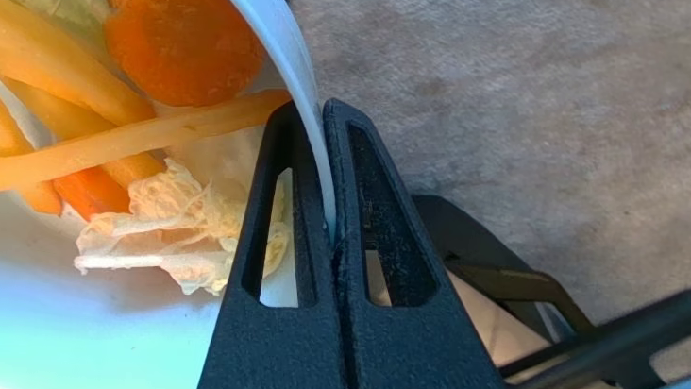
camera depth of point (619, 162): 813 mm
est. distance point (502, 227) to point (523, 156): 107 mm
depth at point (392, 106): 773 mm
